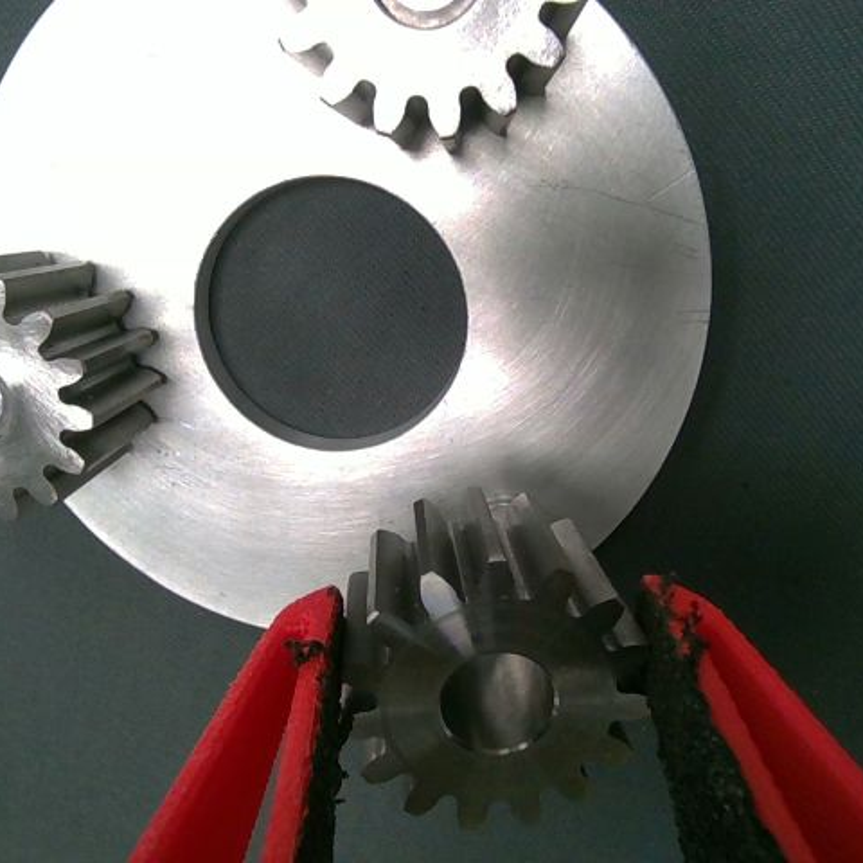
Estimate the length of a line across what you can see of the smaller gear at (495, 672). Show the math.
Real size ≈ 4.3 cm
Opposite edges: (477, 489), (508, 804)
Size in the image = √((508 - 477)² + (804 - 489)²) = 317 px
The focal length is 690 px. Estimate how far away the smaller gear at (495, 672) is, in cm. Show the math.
Depth = focal length × real size / size in the image = 690 × 4.3 / 317 = 9.4 cm
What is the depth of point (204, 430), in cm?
13.5
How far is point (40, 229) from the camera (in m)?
0.124
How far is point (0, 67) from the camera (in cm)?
12.3
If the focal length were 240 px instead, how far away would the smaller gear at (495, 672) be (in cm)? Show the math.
Depth = focal length × real size / size in the image = 240 × 4.3 / 317 = 3.3 cm
